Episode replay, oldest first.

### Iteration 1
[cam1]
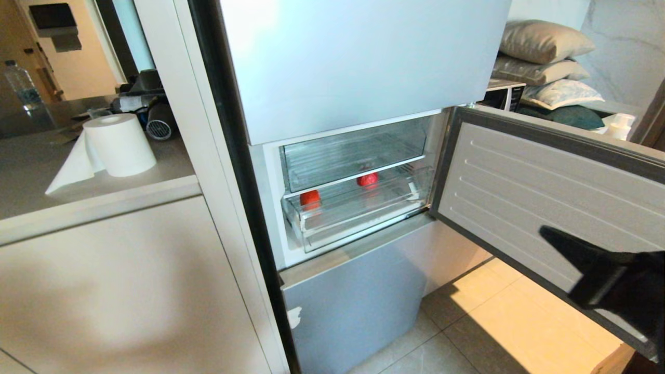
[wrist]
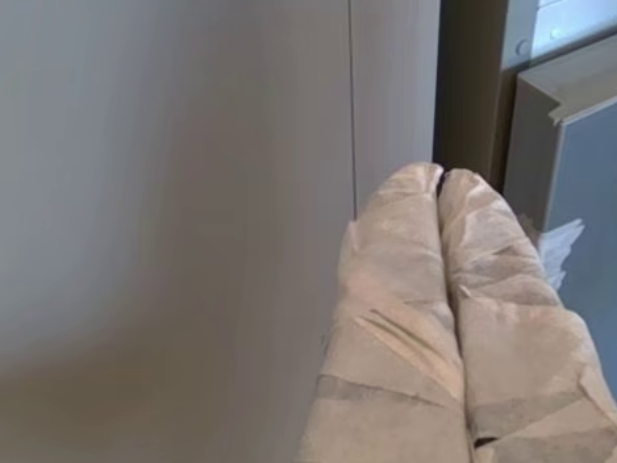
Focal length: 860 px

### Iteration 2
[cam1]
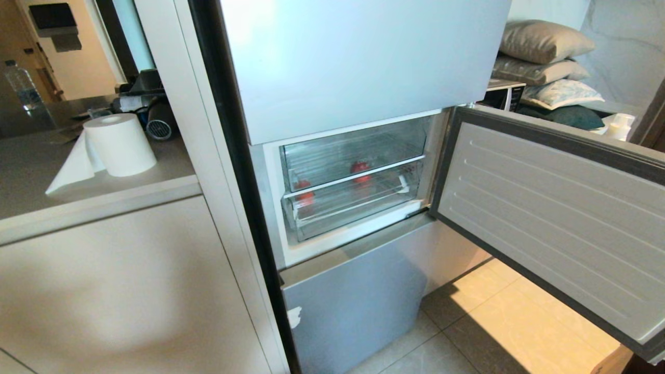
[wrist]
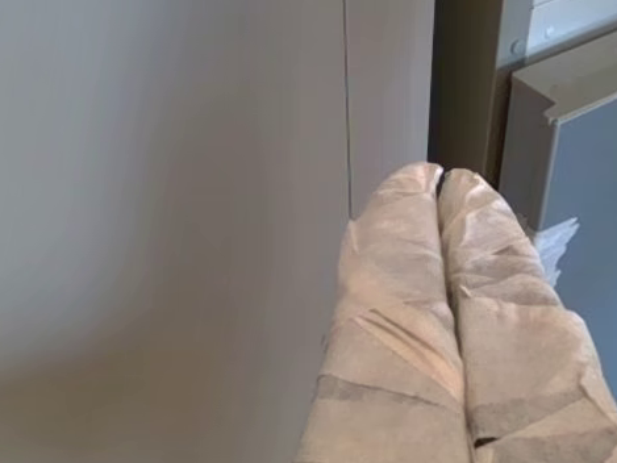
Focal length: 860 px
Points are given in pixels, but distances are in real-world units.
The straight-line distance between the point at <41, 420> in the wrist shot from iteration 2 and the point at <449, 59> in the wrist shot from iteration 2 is 0.372 m.
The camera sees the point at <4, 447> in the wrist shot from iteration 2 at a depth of 0.579 m.
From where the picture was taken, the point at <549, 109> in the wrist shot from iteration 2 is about 0.554 m away.
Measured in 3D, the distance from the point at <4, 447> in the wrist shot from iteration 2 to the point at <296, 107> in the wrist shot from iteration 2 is 0.296 m.
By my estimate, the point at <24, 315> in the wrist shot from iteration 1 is 0.519 m from the camera.
